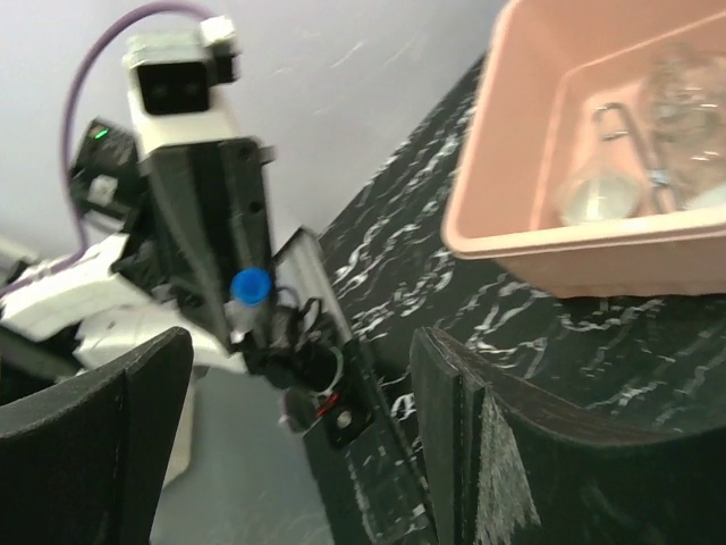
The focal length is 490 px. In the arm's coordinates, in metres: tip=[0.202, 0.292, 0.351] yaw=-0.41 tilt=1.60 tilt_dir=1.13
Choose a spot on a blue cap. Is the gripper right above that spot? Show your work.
Blue cap: pixel (251, 284)
Spot straight below the gripper: (676, 532)
Gap right in the picture ≈ -0.029 m
Gap up in the picture ≈ 0.039 m
Picture right, in the arm's axes = (cos(yaw), sin(yaw)) = (cos(-0.41), sin(-0.41)) = (0.917, -0.399)
Picture up, in the arm's axes = (-sin(yaw), cos(yaw)) = (0.399, 0.917)
Move = gap right × picture right + gap up × picture up = -0.029 × (0.917, -0.399) + 0.039 × (0.399, 0.917) = (-0.011, 0.047) m
Target = tip + move = (0.202, 0.292) + (-0.011, 0.047) = (0.191, 0.339) m
Distance to move = √((-0.011)² + 0.047²) = 0.048 m
Lined up (within 0.02 m)? 0.048 ≥ 0.02, so no
